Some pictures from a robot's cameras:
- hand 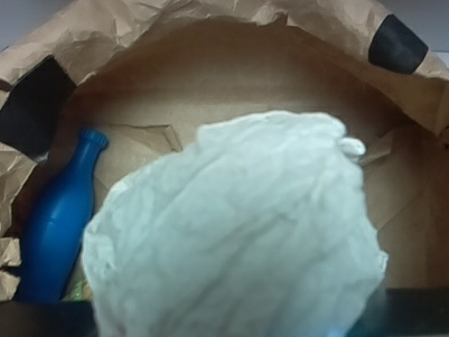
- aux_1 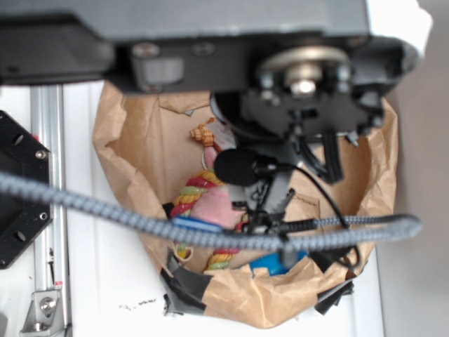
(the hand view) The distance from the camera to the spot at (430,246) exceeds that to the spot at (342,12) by 8 centimeters.
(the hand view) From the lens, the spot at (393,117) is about 23 centimeters away.
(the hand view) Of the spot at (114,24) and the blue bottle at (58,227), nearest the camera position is the spot at (114,24).
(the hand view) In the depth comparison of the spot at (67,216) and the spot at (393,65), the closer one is the spot at (393,65).
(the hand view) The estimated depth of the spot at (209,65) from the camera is 23 centimeters.
